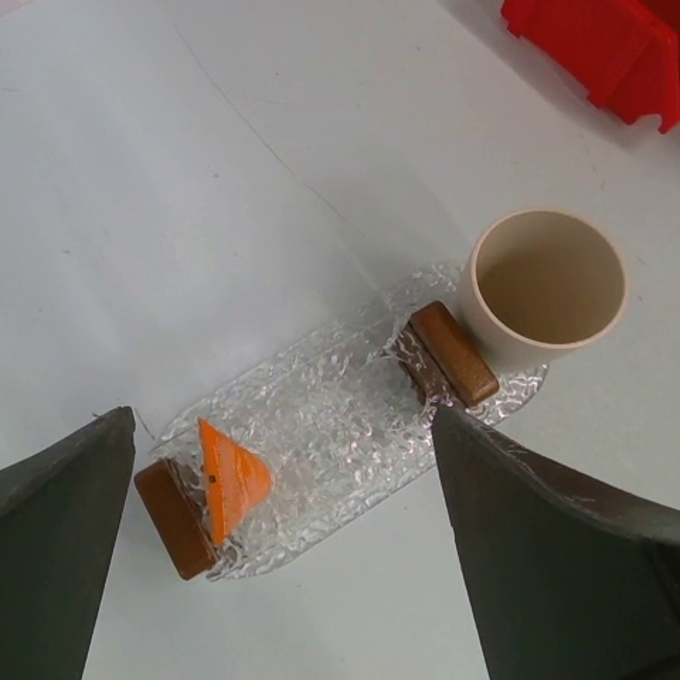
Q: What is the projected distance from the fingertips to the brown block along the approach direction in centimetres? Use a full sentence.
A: Moving straight along its axis, the tool tip reaches the level of the brown block after 2.6 centimeters.
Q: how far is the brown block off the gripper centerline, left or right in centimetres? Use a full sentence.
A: To line the gripper up with the brown block, it needs to move 5.7 centimeters to the left.
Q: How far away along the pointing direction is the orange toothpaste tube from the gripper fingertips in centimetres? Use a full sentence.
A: Looking down the gripper's axis, the fingertips are behind the orange toothpaste tube by 1.6 centimeters.
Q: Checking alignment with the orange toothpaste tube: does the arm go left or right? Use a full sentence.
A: Relative to the gripper, the orange toothpaste tube is on the left.
